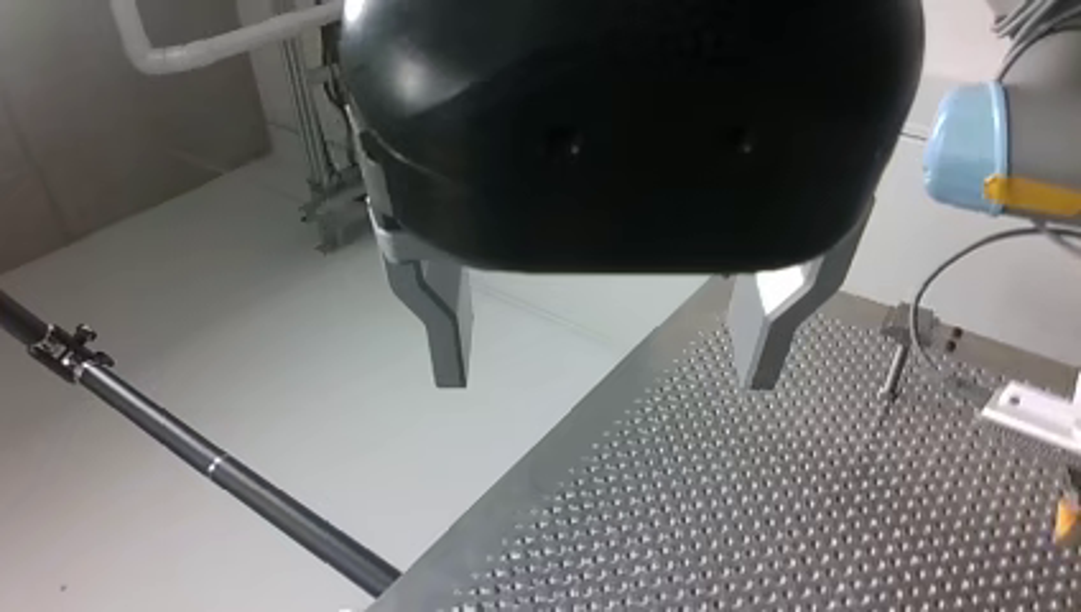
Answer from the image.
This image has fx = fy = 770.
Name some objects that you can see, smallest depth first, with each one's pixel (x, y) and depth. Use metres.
1. metal stand: [67, 355], 0.902 m
2. white pipe: [184, 57], 1.840 m
3. metal stand: [335, 207], 2.318 m

